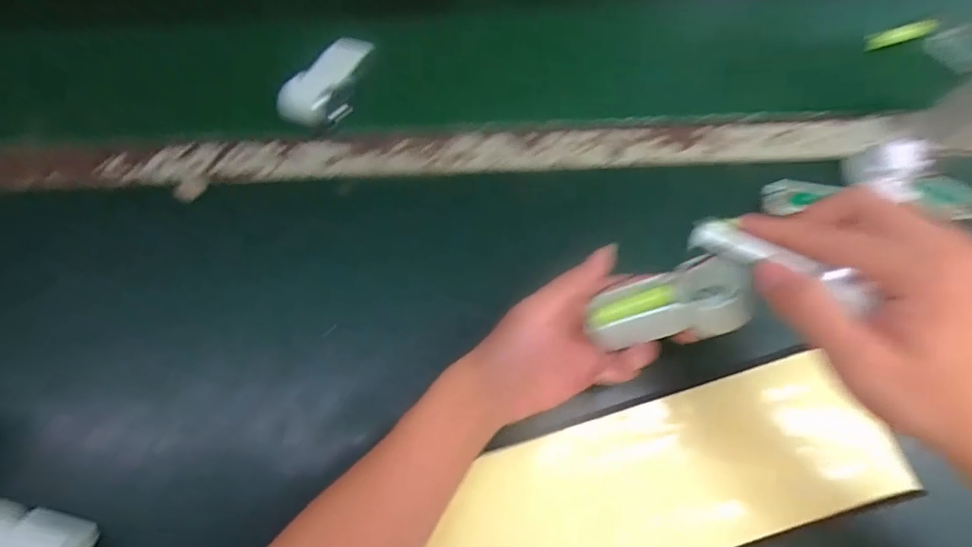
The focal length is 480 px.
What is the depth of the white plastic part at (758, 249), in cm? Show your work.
Opposite edges: (693, 227), (878, 302)
Actual size ≈ 10.4 cm
Size in pixels = √((878 - 693)² + (302 - 227)²) = 200 px
Depth = focal length × actual size / size in pixels = 480 × 10.4 / 200 = 25.0 cm
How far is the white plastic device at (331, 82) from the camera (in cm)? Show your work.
Opposite edges: (282, 119), (373, 43)
Actual size ≈ 11.4 cm
Size in pixels = √((373 - 282)² + (119 - 43)²) = 119 px
Depth = focal length × actual size / size in pixels = 480 × 11.4 / 119 = 46.0 cm
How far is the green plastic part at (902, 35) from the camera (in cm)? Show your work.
Opposite edges: (865, 44), (939, 23)
Actual size ≈ 7.7 cm
Size in pixels = √((939 - 865)² + (44 - 23)²) = 77 px
Depth = focal length × actual size / size in pixels = 480 × 7.7 / 77 = 48.0 cm
